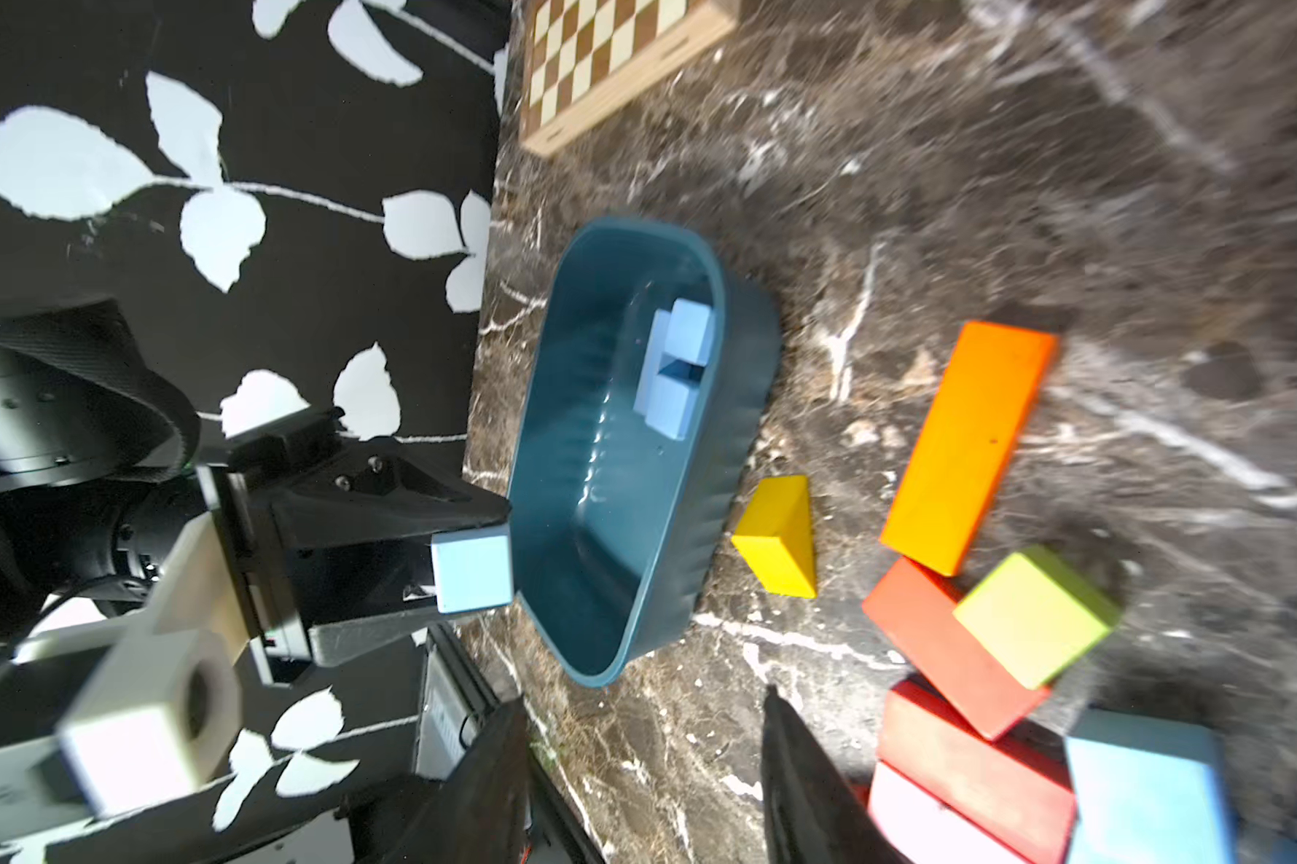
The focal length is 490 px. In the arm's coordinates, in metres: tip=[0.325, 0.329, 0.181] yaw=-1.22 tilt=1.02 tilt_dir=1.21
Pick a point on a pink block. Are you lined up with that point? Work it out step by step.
Pink block: at (930, 835)
Going straight down, the gripper lands at: (940, 616)
Gap right in the image ≈ -0.009 m
Gap up in the image ≈ -0.078 m
Image right, in the arm's axes = (cos(yaw), sin(yaw)) = (cos(-1.22), sin(-1.22)) = (0.344, -0.939)
Image up, in the arm's axes = (-sin(yaw), cos(yaw)) = (0.939, 0.344)
Move = gap right × image right + gap up × image up = -0.009 × (0.344, -0.939) + (-0.078) × (0.939, 0.344) = (-0.076, -0.018) m
Target = tip + move = (0.325, 0.329) + (-0.076, -0.018) = (0.249, 0.311) m
Distance to move = √((-0.076)² + (-0.018)²) = 0.078 m
Lined up (within 0.02 m)? 0.078 ≥ 0.02, so no
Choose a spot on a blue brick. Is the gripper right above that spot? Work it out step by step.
Blue brick: at (693, 315)
Going straight down, the gripper lands at: (940, 616)
Gap right in the image ≈ -0.107 m
Gap up in the image ≈ 0.137 m
Image right, in the arm's axes = (cos(yaw), sin(yaw)) = (cos(-1.22), sin(-1.22)) = (0.344, -0.939)
Image up, in the arm's axes = (-sin(yaw), cos(yaw)) = (0.939, 0.344)
Move = gap right × image right + gap up × image up = -0.107 × (0.344, -0.939) + 0.137 × (0.939, 0.344) = (0.092, 0.148) m
Target = tip + move = (0.325, 0.329) + (0.092, 0.148) = (0.417, 0.477) m
Distance to move = √(0.092² + 0.148²) = 0.174 m
Lined up (within 0.02 m)? 0.174 ≥ 0.02, so no
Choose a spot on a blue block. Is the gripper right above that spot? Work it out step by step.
Blue block: at (474, 580)
Going straight down, the gripper lands at: (940, 616)
Gap right in the image ≈ -0.124 m
Gap up in the image ≈ 0.010 m
Image right, in the arm's axes = (cos(yaw), sin(yaw)) = (cos(-1.22), sin(-1.22)) = (0.344, -0.939)
Image up, in the arm's axes = (-sin(yaw), cos(yaw)) = (0.939, 0.344)
Move = gap right × image right + gap up × image up = -0.124 × (0.344, -0.939) + 0.010 × (0.939, 0.344) = (-0.033, 0.120) m
Target = tip + move = (0.325, 0.329) + (-0.033, 0.120) = (0.292, 0.449) m
Distance to move = √((-0.033)² + 0.120²) = 0.124 m
Lined up (within 0.02 m)? 0.124 ≥ 0.02, so no
